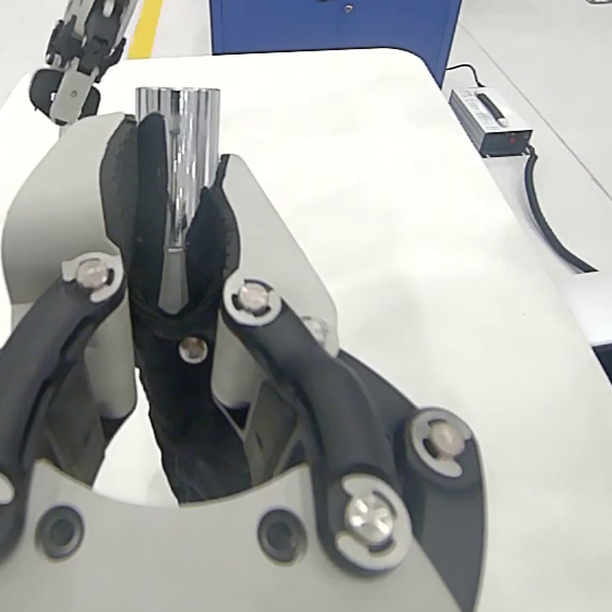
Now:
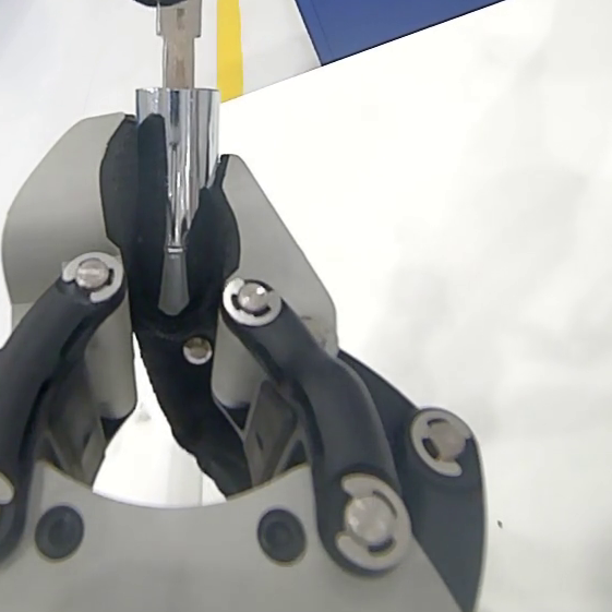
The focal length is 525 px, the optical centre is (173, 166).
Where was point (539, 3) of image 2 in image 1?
[374, 57]
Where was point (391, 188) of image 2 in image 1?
[255, 130]
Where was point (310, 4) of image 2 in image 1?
[220, 37]
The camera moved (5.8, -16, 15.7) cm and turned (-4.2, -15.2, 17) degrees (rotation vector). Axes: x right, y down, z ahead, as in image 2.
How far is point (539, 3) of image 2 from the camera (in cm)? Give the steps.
Same point in image 1: (374, 57)
Lens distortion: too large to triangulate
Depth ≈ 49.2 cm
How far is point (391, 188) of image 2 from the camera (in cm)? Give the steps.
Same point in image 1: (255, 130)
Lens distortion: small
Without the rotation = (255, 130) rotated by (4.2, 15.2, -17) degrees = (385, 41)
Parallax in y = 41 − 188 = -147 px
Pixels from centre = 41 − 166 = -125 px
Depth = (focal length × move down − pixels from centre × move ahead) / parallax = (525 × (-16) − (-125) × 15.7) / (-147) = (-8400 − (-1962.5)) / (-147) = -6437.5 / (-147) = 43.8 cm
